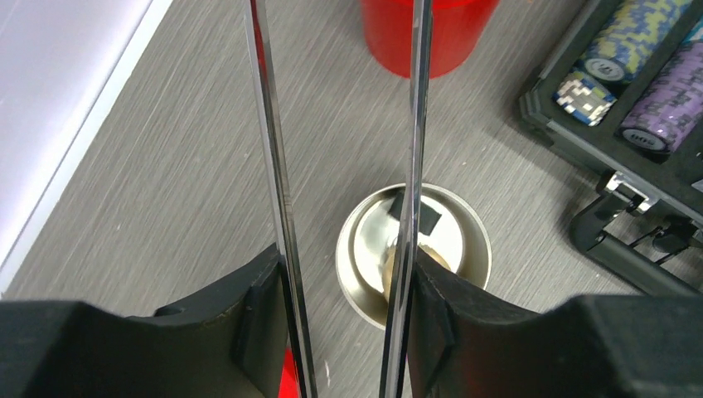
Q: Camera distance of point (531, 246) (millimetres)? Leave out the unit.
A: 320
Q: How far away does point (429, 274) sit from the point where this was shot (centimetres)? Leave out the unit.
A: 10.0
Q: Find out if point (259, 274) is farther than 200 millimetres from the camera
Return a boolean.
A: false
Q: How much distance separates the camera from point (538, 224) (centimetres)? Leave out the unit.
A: 31.9
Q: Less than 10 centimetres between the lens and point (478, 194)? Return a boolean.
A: false
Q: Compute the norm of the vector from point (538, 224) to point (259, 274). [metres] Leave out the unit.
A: 0.292
